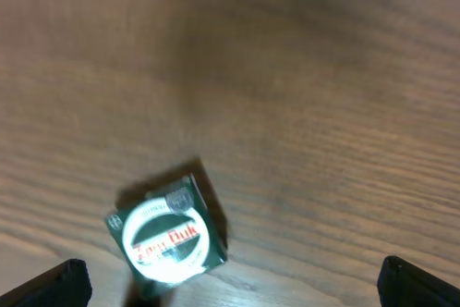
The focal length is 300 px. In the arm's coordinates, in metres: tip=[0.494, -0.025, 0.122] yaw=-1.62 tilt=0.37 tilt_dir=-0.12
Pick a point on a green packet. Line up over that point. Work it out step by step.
Green packet: pixel (163, 232)
Where the gripper would land: (220, 197)
Offset right in the picture ≈ -0.037 m
Offset up in the picture ≈ -0.018 m
Picture right, in the arm's axes = (cos(yaw), sin(yaw)) = (cos(-1.62), sin(-1.62)) = (-0.049, -0.999)
Picture up, in the arm's axes = (-sin(yaw), cos(yaw)) = (0.999, -0.049)
Move = offset right * picture right + offset up * picture up = -0.037 * (-0.049, -0.999) + (-0.018) * (0.999, -0.049) = (-0.016, 0.038) m
Goal = tip + move = (0.494, -0.025) + (-0.016, 0.038) = (0.478, 0.013) m
Length of the move = sqrt((-0.016)^2 + 0.038^2) = 0.041 m
Already lined up (within 0.02 m)? 0.041 >= 0.02, so no
